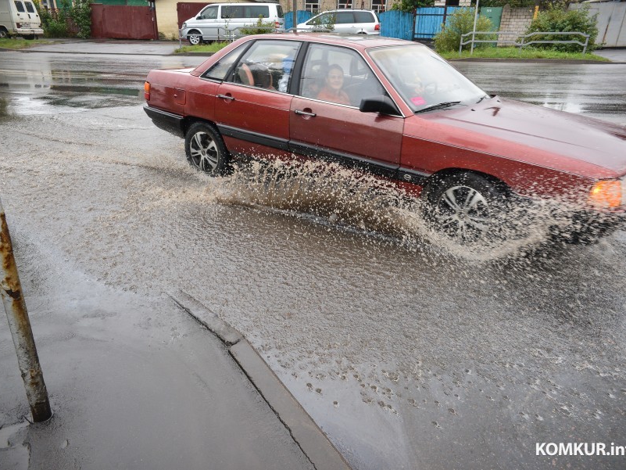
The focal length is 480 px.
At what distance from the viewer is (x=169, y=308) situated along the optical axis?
336cm

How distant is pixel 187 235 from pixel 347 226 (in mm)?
1529

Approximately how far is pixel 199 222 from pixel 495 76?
12.7 m

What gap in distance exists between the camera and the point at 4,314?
3.21 m

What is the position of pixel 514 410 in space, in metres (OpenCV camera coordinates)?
(1.08, 0.94, 2.59)

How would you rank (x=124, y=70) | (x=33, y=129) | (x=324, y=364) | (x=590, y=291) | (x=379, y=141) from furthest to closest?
(x=124, y=70) → (x=33, y=129) → (x=379, y=141) → (x=590, y=291) → (x=324, y=364)

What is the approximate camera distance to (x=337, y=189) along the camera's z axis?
4.85 metres

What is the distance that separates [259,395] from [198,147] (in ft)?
12.9

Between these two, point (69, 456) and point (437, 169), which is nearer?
point (69, 456)

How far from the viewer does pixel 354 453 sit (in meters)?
2.36

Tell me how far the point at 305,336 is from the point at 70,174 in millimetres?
4341

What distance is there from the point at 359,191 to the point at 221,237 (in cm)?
139

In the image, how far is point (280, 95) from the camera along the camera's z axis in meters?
4.98

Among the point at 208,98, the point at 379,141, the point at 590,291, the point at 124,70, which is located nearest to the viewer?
the point at 590,291

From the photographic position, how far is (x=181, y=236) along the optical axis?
4.44 m

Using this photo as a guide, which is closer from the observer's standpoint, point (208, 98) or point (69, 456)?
point (69, 456)

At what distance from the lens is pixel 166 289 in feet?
11.8

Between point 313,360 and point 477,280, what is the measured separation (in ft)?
5.19

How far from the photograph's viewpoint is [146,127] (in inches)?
333

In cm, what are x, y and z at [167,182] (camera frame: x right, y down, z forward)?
(-175, -63, 574)

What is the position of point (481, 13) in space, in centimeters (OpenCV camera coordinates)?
(919, -1210, 2645)

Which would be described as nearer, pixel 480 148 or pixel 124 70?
pixel 480 148

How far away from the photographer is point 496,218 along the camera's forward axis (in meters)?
3.89
